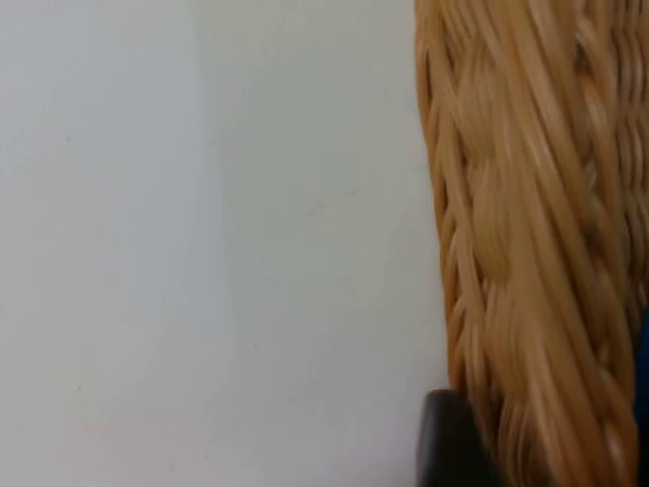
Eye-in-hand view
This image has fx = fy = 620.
The range from the camera to the spot at [99, 59] is 13 centimetres.
Out of the spot at [630, 74] and the spot at [171, 253], closest to the camera is the spot at [630, 74].
Along the camera's viewing axis, the spot at [174, 28] is 14 centimetres out.
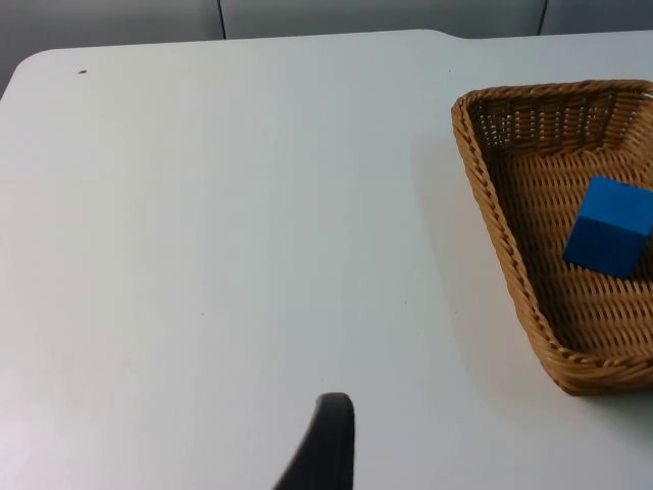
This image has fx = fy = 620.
The range from the camera to the spot at [540, 31] is 84 centimetres.
Out of the spot at [564, 15] and the spot at [52, 298], closest to the camera is the spot at [52, 298].
Along the camera's viewing axis, the spot at [94, 316] is 51 centimetres out.
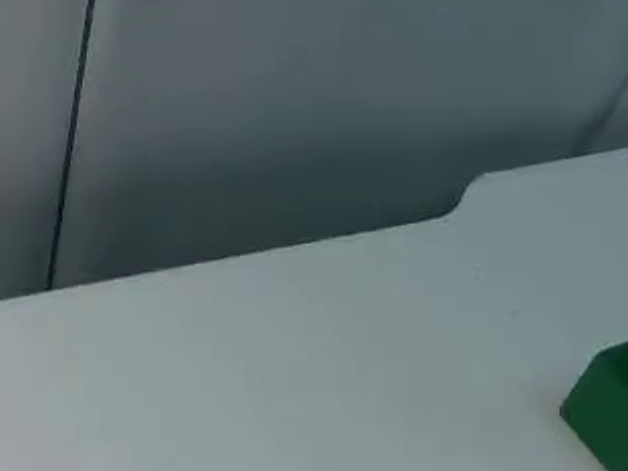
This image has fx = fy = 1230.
The range from the camera to the spot at [310, 91] is 76 centimetres.
Out of the spot at [83, 103] and the spot at [546, 127], closest to the camera is the spot at [83, 103].
Along the camera's viewing axis, the spot at [476, 278] is 78 centimetres out.
